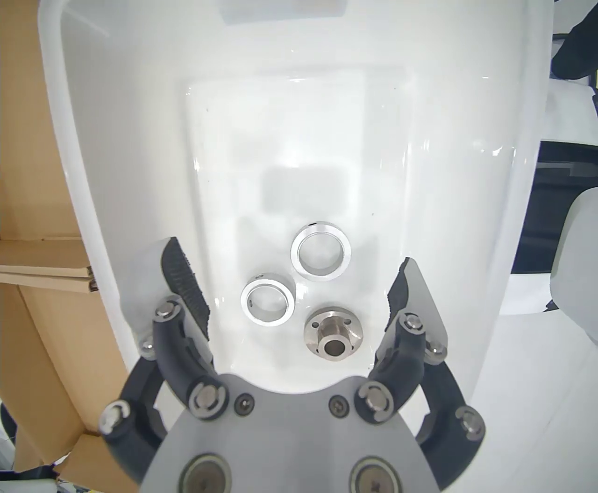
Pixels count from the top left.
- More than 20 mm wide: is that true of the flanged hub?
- Yes
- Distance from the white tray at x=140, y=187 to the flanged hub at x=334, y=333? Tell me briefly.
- Close to 207 mm.
